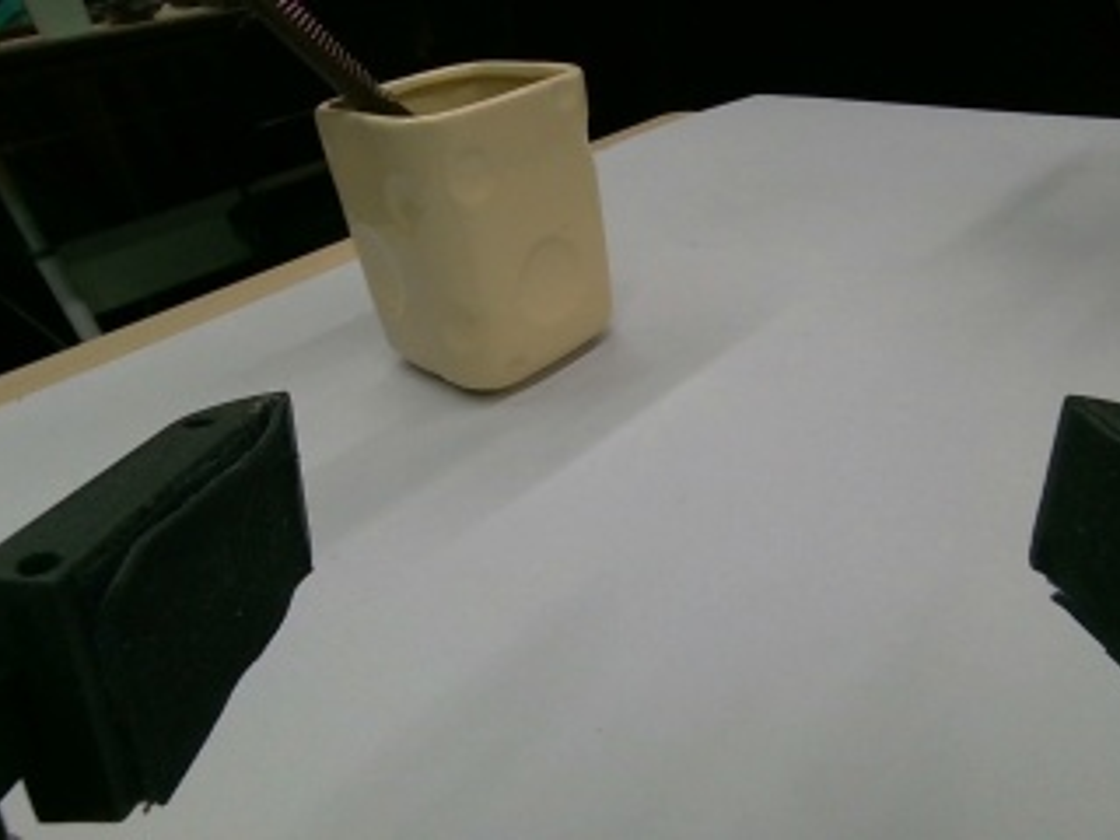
Question: the cup near (463, 180), width
(in centimeters) Digits only.
Answer: 9.7

